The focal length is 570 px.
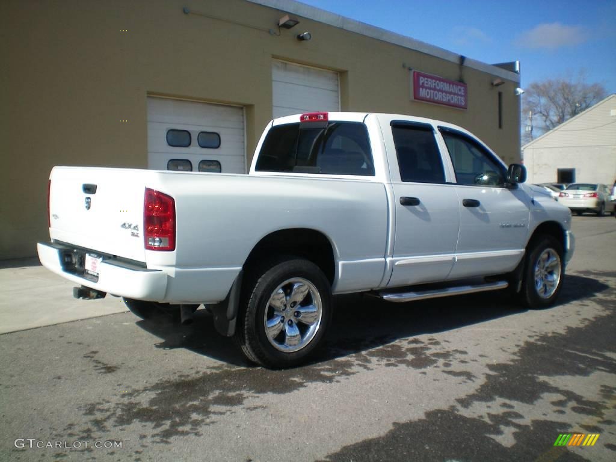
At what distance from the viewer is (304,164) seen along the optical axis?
18.4ft

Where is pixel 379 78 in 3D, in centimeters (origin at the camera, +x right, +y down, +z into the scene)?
(194, -415, 1541)

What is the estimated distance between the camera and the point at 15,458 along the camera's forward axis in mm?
3014

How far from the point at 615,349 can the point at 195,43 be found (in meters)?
9.03

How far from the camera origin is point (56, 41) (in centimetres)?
926

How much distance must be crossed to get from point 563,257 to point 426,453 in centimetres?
444

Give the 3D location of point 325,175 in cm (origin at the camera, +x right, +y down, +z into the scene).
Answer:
(17, -52, 531)

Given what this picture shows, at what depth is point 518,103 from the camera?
74.5 feet

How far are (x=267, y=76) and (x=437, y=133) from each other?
7.39 metres

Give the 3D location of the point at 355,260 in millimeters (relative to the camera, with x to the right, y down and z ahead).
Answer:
(389, 240, 4664)

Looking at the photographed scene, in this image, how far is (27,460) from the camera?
299cm

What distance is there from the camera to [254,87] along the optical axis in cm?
1201

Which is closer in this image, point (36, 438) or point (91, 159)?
point (36, 438)

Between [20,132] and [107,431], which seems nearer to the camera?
[107,431]

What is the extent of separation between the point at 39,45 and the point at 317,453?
8501 millimetres

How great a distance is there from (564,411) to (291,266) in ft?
6.88

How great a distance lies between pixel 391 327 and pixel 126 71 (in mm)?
7055

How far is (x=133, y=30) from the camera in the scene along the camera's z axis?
399 inches

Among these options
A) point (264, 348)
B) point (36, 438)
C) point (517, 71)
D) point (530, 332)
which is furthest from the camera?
point (517, 71)

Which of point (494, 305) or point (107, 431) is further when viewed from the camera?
point (494, 305)

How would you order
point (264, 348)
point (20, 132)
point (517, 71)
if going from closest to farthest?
point (264, 348) → point (20, 132) → point (517, 71)

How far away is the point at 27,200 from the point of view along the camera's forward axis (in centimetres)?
912

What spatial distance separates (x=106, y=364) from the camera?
4.50 metres
